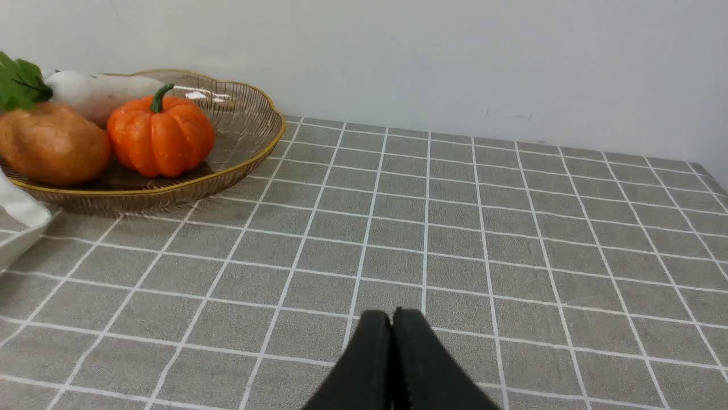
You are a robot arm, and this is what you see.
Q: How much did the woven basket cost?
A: Can't tell from the photo.
Q: I'd like the distance from the camera to point [107, 234].
A: I'd estimate 388 mm.
Q: If I'm looking through this camera, how far away is the plate at [250, 142]?
A: It's about 527 mm away.
Q: Depth of point [480, 217] from the viewer?
A: The camera is 461 mm from point [480, 217].
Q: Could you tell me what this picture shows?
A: A table with a grey cloth patterned in white grid lines has a basket of what look like vegetables at the left, with a pale wall behind and dark gripper tips at the bottom edge.
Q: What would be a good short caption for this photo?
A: Basket of produce on a checked tablecloth
